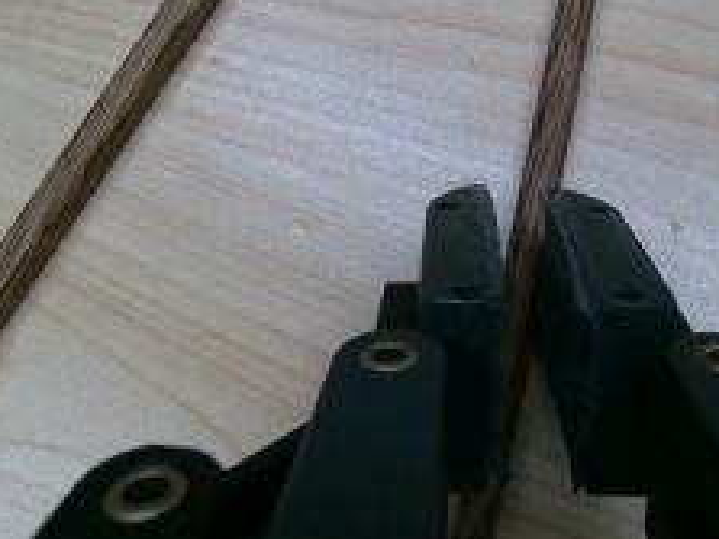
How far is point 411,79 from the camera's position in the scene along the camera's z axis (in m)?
0.13

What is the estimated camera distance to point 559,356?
8.4cm

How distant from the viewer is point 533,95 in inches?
4.81

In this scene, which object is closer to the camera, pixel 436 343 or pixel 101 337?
pixel 436 343

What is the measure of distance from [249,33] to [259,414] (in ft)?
0.23

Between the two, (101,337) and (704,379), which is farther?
(101,337)

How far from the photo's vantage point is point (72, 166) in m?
0.13

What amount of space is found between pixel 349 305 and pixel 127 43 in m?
0.07

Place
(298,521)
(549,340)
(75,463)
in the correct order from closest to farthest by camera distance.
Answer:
(298,521)
(549,340)
(75,463)

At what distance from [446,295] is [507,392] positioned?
2.3cm

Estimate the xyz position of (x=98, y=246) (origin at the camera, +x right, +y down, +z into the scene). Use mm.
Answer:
(-43, -4, 124)

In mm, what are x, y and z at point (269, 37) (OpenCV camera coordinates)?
(-17, -44, 133)

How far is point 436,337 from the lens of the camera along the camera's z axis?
0.247 ft

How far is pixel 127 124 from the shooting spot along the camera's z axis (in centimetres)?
13.1

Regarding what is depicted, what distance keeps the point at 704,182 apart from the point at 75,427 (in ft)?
0.36

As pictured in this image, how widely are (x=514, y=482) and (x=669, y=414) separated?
0.04m

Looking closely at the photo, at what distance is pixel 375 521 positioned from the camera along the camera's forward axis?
0.05 metres

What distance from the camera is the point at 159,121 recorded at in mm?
130

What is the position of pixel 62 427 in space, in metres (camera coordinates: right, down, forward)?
(-0.044, 0.024, 0.116)

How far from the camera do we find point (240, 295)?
0.12 metres

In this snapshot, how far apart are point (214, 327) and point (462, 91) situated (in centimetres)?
5.9

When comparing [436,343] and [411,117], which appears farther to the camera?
[411,117]

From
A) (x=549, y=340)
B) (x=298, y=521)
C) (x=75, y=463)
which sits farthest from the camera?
(x=75, y=463)
